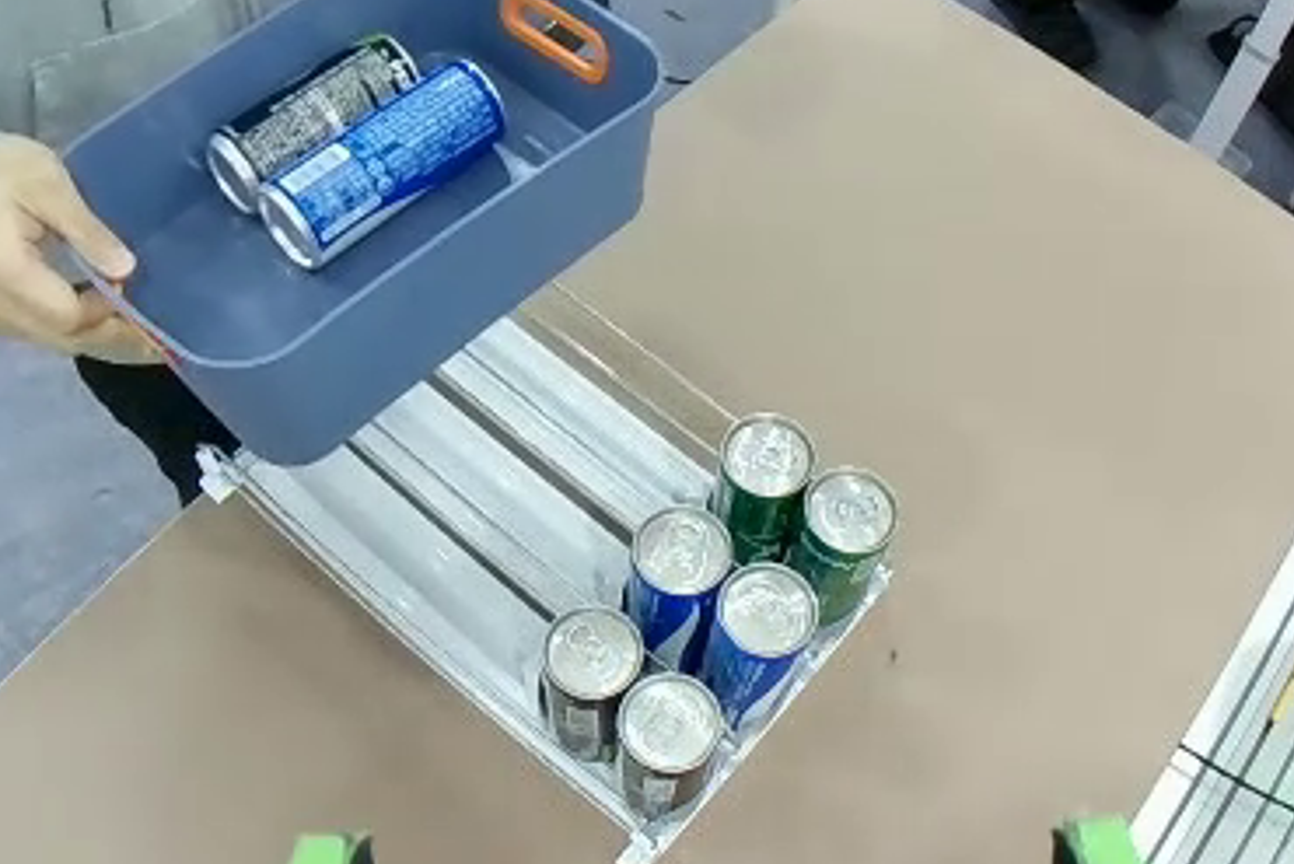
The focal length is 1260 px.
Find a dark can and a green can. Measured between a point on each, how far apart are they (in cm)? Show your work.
Dark can: at (375, 71), depth ≈ 65.0 cm
Green can: at (848, 519), depth ≈ 66.4 cm
Offset across the image ≈ 35.4 cm
Depth offset = 66.4 − 65.0 = 1.4 cm
Distance = √(offset across the image² + depth offset²) = √(35.4² + 1.4²) = 35.4 cm
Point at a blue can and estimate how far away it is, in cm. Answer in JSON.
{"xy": [428, 134], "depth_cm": 63.7}
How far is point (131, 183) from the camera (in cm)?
60.3
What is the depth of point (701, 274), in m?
0.912
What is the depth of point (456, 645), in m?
0.747
